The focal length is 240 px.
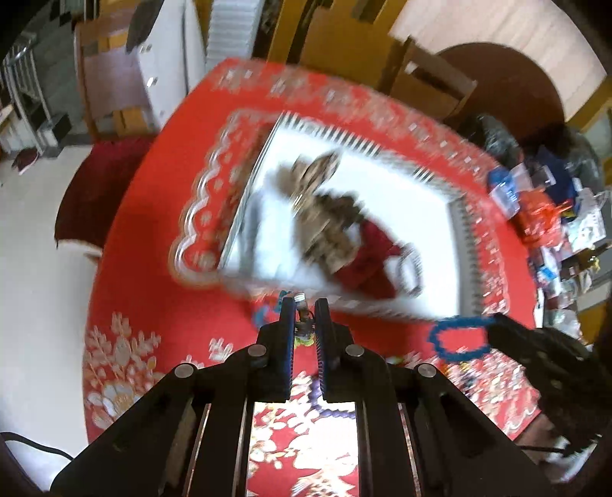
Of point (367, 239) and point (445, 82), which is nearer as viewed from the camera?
point (367, 239)

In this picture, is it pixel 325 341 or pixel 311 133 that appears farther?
pixel 311 133

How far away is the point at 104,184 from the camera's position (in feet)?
1.67

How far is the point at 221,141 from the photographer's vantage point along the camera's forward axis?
0.914 feet

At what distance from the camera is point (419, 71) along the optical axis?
78.5 cm

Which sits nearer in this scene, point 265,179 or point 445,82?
point 265,179

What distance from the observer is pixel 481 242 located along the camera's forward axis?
1.197ft

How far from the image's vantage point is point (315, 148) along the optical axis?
1.020ft

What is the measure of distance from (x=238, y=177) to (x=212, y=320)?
6.46 inches

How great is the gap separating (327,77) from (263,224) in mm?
461

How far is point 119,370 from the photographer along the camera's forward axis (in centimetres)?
14.7

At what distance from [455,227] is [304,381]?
1.089 feet

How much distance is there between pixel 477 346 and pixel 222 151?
46.5cm

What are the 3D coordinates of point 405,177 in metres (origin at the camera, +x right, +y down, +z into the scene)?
(0.161, -0.114, 0.333)

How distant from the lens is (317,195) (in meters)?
0.26

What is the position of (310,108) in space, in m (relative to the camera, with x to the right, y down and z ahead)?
(0.012, -0.248, 0.361)

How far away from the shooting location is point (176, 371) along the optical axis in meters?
0.06
